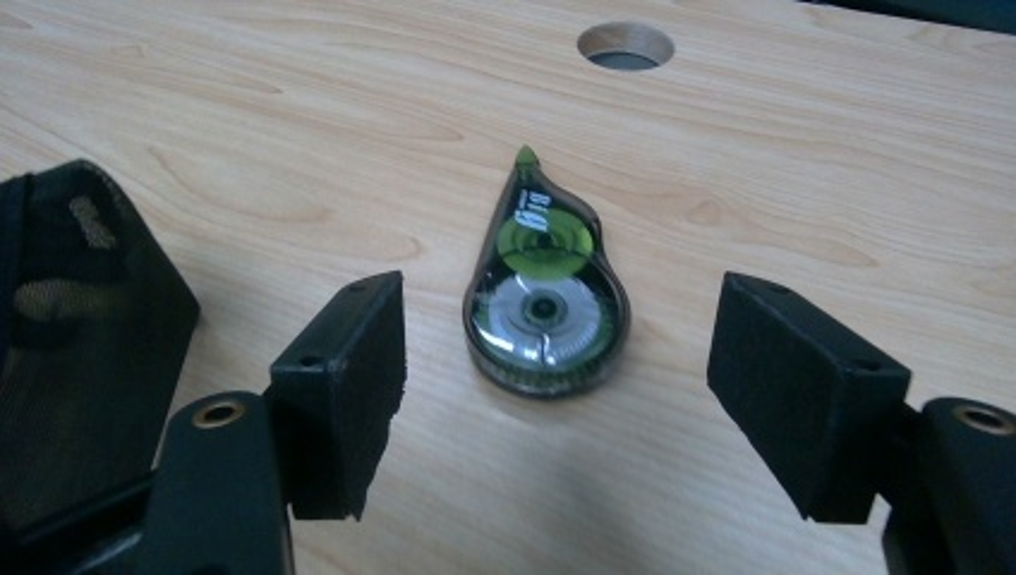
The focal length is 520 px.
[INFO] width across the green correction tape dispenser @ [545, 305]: 2.0 inches.
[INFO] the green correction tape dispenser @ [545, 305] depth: 6.0 inches.
